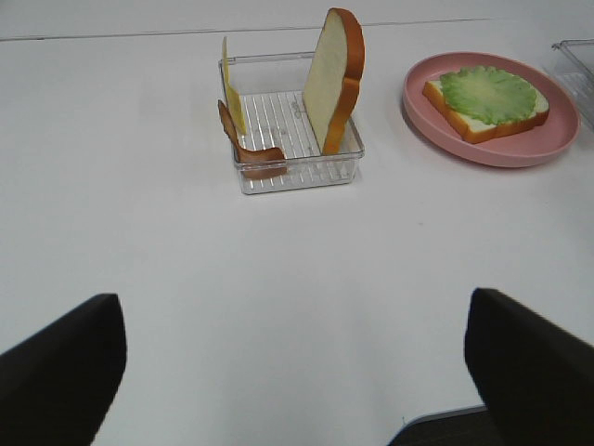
Q1. What's the camera depth reading for the spot at column 123, row 158?
[A] 246 millimetres
[B] 507 millimetres
A1. B

Q2. The spot at column 290, row 279: less than 700 millimetres from camera?
[A] No
[B] Yes
A2. B

Q3. Depth of the spot at column 83, row 227 from the viewer?
[A] 964 millimetres
[B] 443 millimetres
A3. B

